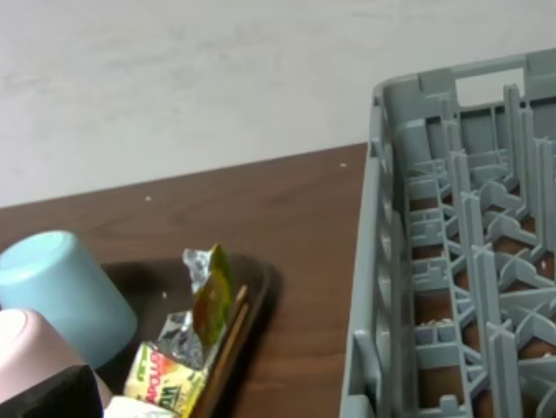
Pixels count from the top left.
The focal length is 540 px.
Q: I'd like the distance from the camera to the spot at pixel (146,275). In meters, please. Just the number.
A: 0.477
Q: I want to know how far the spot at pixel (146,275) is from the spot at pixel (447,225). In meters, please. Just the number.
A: 0.256
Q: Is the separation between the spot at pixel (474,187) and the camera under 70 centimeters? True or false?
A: true
